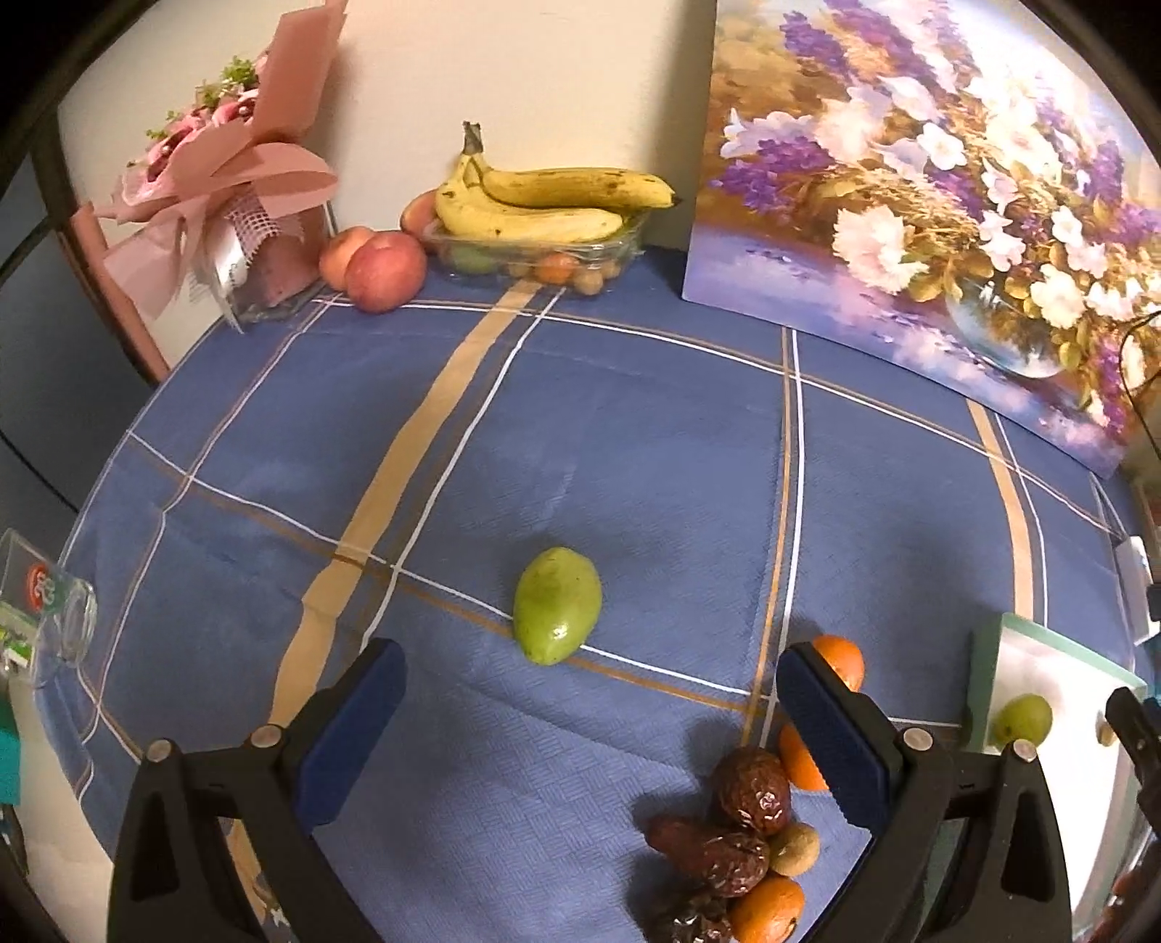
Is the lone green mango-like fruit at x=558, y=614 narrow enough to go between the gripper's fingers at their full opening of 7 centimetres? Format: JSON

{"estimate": true}

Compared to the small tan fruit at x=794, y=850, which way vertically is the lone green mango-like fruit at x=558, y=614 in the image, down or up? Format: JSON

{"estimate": "up"}

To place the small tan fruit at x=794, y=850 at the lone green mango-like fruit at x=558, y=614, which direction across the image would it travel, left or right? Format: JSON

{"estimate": "left"}

